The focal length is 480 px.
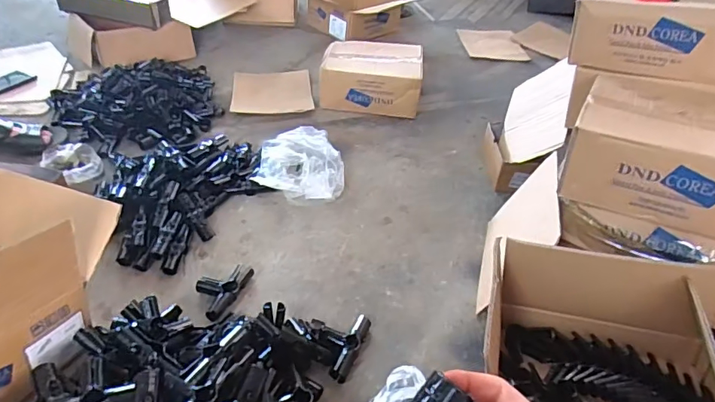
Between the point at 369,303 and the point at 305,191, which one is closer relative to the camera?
the point at 369,303

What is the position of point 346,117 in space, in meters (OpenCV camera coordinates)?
(-0.036, -0.276, 1.584)

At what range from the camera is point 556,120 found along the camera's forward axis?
1292mm

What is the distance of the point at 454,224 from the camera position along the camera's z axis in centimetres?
124.2

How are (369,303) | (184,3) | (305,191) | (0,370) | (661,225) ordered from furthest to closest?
(184,3), (305,191), (369,303), (661,225), (0,370)

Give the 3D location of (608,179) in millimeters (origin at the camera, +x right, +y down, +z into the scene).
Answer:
(427, -37, 822)

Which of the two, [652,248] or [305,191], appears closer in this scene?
[652,248]

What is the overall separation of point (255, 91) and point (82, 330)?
1.037 meters

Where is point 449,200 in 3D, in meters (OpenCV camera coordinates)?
(0.253, -0.001, 1.326)

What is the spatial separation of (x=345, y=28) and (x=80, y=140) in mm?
1189

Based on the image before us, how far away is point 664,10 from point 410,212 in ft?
2.258

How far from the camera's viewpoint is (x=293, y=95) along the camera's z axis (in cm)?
163.5

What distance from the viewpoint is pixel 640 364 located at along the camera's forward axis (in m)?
0.751

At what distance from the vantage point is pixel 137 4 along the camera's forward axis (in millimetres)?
1616

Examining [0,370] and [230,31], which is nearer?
[0,370]

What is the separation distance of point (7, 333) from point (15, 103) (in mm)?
1096

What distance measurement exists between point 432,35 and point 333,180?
1.403 meters

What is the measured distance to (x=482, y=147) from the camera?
1474 millimetres

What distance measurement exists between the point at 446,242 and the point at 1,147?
1.185m

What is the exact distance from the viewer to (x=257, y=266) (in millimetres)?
1047

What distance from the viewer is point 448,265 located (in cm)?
113.0

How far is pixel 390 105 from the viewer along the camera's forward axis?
1.599 m

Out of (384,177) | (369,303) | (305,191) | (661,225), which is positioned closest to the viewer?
(661,225)
